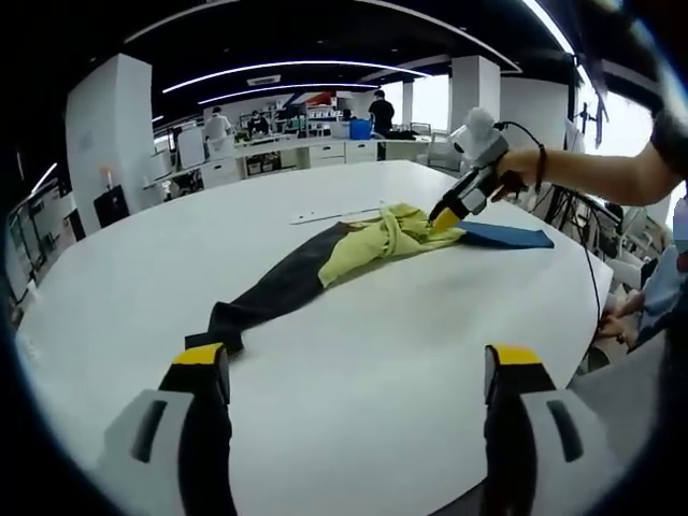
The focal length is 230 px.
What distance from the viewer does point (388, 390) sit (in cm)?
20.4

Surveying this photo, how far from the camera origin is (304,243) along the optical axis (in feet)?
1.47

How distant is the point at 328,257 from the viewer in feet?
1.31

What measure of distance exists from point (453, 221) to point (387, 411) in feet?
0.88

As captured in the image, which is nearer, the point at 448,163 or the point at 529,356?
the point at 529,356

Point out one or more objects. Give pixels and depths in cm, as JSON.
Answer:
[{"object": "blue template", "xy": [506, 234], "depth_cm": 46.7}, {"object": "garment", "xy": [321, 264], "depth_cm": 37.8}]

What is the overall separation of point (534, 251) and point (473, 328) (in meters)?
0.33

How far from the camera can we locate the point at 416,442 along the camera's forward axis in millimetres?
152

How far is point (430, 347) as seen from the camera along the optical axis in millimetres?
246

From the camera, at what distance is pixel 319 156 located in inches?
88.95

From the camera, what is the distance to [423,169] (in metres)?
1.02

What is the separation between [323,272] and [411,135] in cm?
291.3

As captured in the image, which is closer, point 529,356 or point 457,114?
point 529,356

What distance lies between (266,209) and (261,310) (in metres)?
0.44

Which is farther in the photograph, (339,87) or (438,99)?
(339,87)

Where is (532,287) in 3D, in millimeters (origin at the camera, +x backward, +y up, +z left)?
(-316, -62, -324)

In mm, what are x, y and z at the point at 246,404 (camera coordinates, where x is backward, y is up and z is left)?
(-182, -161, 114)

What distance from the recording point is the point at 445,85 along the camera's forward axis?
3789 millimetres
